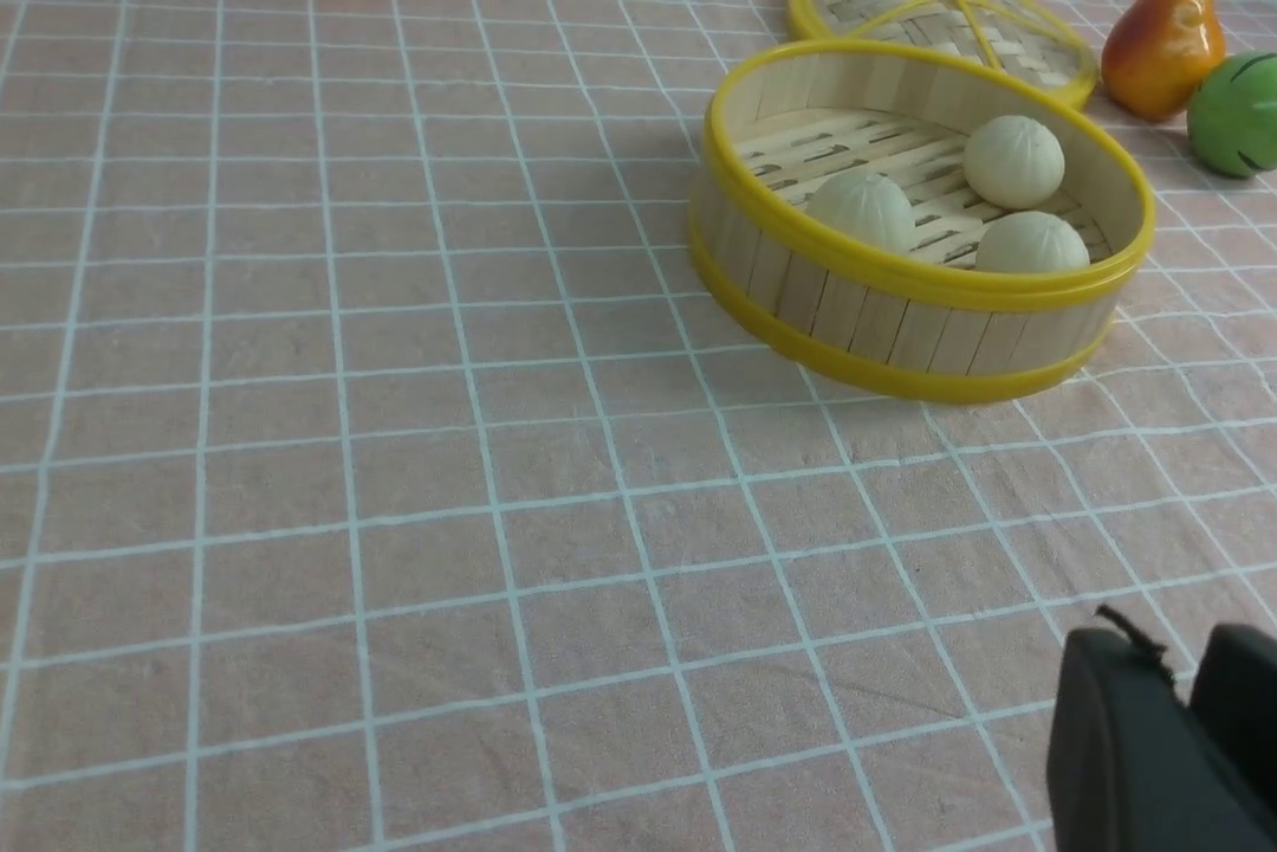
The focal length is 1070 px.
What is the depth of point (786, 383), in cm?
49.6
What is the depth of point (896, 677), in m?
0.389
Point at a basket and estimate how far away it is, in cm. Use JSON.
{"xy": [887, 327], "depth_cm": 46.7}
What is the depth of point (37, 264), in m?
0.459
